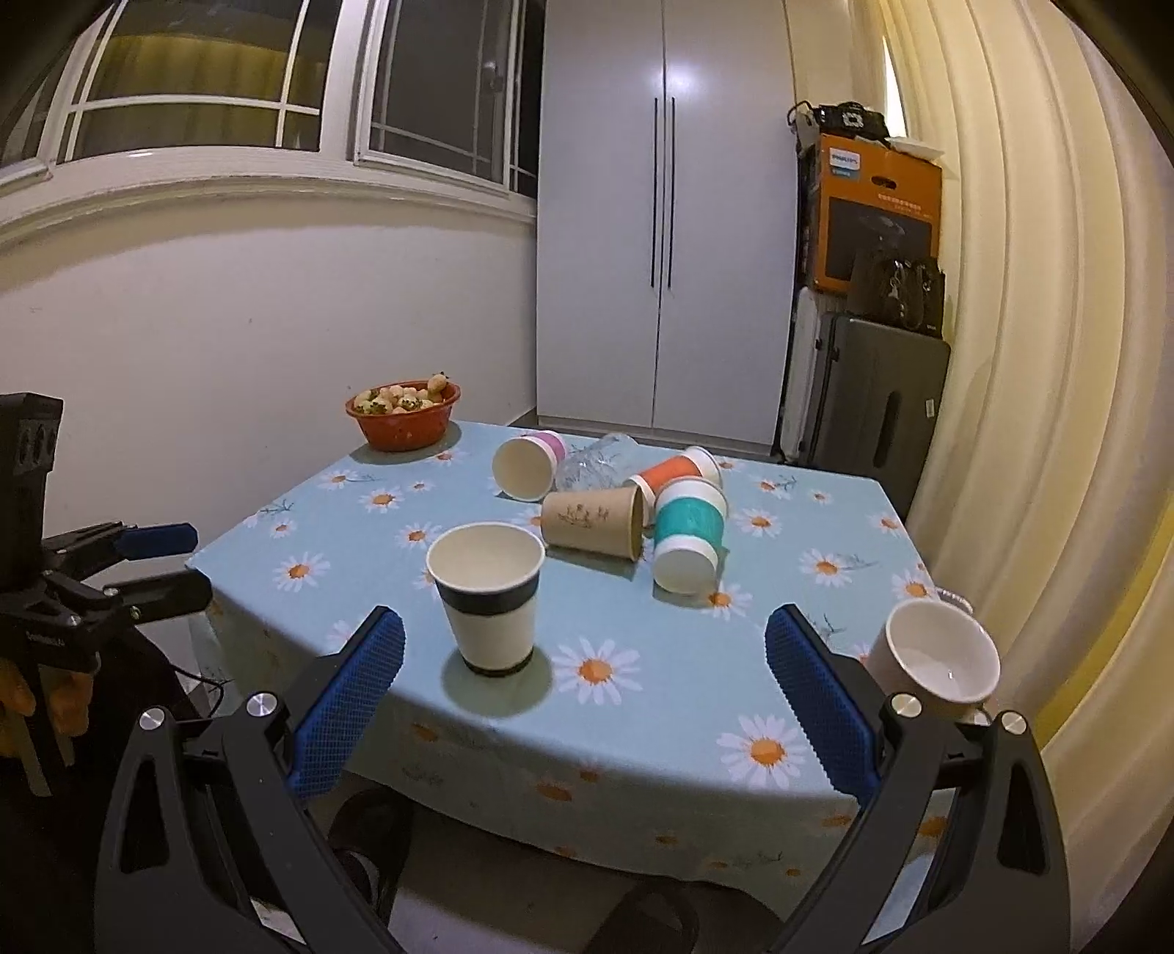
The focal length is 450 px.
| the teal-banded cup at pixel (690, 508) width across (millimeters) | 59 |
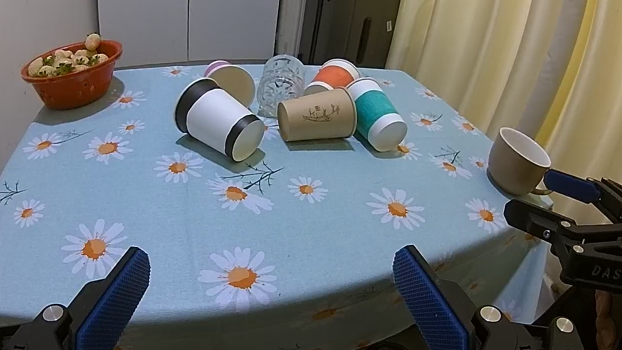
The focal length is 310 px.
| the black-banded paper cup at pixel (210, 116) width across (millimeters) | 62 |
